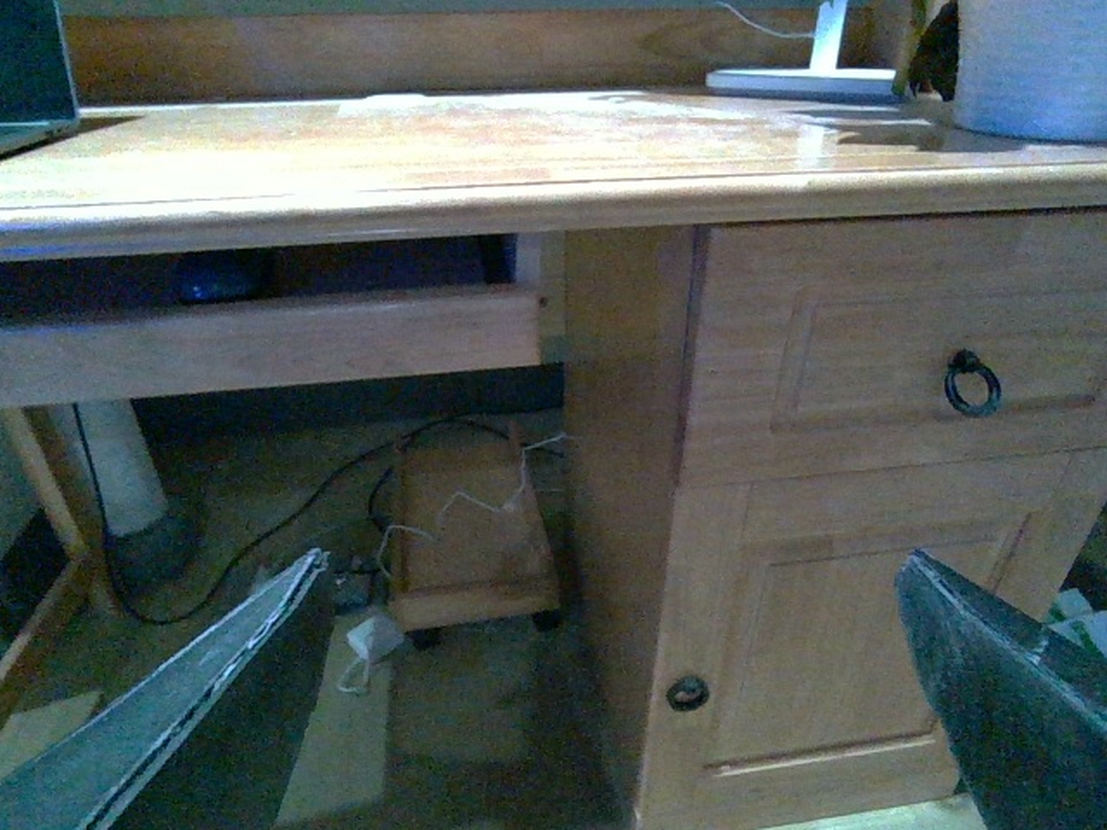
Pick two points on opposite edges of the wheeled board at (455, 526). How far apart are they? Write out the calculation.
Real span ≈ 24.5 cm
Edge pixels: (389, 536), (540, 514)
Apparent span = √((540 - 389)² + (536 - 514)²) = 153 px
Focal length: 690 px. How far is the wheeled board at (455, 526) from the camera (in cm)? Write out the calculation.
Distance from the camera = focal length × real span / apparent span = 690 × 24.5 / 153 = 110.5 cm
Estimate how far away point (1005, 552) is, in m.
0.599
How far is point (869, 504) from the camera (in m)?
0.541
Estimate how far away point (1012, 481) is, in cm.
55.2
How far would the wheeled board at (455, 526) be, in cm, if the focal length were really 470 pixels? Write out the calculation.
Distance from the camera = focal length × real span / apparent span = 470 × 24.5 / 153 = 75.3 cm
